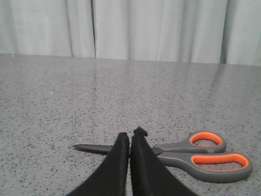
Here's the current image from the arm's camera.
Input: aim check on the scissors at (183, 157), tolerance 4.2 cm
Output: no
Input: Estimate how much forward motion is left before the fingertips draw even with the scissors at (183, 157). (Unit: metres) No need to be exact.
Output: 0.09 m
